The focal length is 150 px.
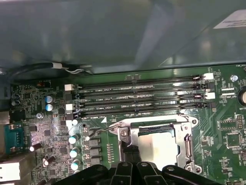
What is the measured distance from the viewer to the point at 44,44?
86 millimetres

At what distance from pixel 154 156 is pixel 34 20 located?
0.534 feet

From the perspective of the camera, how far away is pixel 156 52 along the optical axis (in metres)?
0.116

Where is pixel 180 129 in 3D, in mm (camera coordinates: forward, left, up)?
(169, -65, -39)

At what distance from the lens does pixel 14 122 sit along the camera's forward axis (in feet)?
0.511

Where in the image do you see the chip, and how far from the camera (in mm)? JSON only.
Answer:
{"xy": [157, 149], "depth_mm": 168}

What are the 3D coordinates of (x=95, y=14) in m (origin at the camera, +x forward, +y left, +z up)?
(0.060, 0.010, 0.031)

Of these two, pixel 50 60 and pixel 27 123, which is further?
pixel 27 123

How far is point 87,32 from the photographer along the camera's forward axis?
75 mm

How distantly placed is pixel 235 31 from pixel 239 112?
5.26 inches

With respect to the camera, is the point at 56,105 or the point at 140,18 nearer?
the point at 140,18

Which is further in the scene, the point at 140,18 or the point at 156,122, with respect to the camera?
the point at 156,122

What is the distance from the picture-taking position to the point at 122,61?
0.139m

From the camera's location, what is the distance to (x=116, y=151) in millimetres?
174

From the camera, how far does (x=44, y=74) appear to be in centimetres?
15.7

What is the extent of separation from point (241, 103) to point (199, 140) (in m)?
0.065

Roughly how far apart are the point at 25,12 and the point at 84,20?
21 mm

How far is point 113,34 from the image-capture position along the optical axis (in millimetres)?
79
